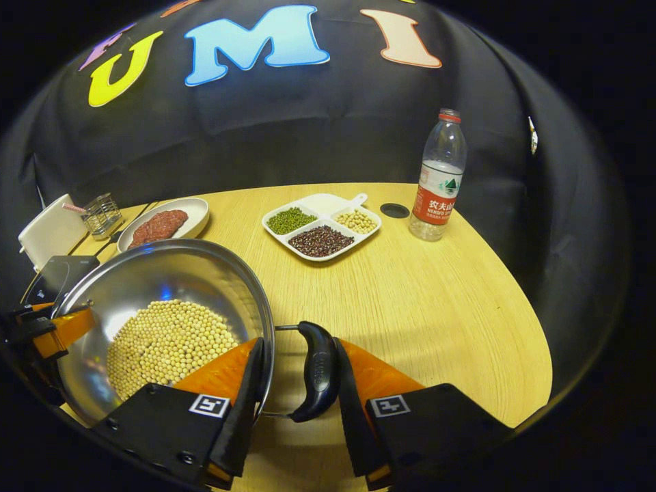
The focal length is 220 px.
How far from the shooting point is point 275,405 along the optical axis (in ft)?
0.442

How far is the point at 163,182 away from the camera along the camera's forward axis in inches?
19.42

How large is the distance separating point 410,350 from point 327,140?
49.5cm

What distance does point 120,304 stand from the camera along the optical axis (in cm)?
16.7

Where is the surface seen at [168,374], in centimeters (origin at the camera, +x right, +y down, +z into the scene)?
(-14.1, 13.5, 12.8)

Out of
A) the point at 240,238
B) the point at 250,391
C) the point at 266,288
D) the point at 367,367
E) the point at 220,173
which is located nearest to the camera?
the point at 250,391

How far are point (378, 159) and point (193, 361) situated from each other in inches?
22.28

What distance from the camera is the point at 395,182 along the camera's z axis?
0.547 m

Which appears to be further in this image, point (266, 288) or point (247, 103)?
point (247, 103)

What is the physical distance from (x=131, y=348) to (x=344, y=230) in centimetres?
32.9

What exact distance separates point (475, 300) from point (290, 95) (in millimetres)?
556

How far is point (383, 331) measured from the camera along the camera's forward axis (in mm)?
200

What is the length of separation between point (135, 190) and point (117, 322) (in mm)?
590

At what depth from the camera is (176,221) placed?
1.181 feet

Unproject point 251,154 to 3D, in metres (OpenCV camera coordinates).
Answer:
(-0.183, -0.259, 0.478)

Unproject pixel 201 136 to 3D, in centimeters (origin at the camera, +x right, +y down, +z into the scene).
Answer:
(-30.7, -32.1, 42.3)

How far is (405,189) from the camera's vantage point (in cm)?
48.8

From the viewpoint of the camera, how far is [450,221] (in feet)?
1.205

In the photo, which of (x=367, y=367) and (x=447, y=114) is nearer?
(x=367, y=367)

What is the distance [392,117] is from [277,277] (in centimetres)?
48.0

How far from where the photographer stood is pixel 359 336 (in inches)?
7.75

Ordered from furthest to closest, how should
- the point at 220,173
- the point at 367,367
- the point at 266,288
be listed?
the point at 220,173
the point at 266,288
the point at 367,367

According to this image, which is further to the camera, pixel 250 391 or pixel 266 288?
pixel 266 288
